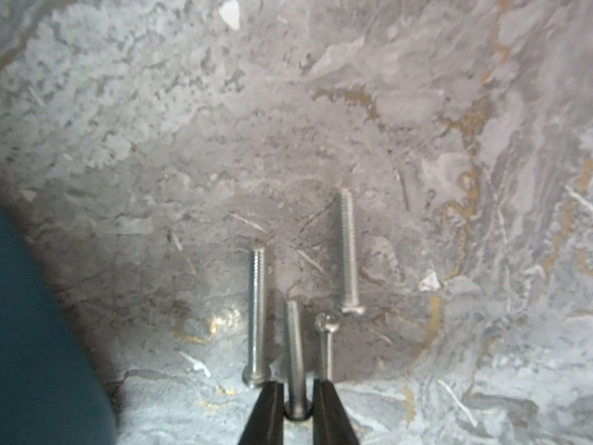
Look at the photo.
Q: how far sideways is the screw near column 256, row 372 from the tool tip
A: 0.015 m left
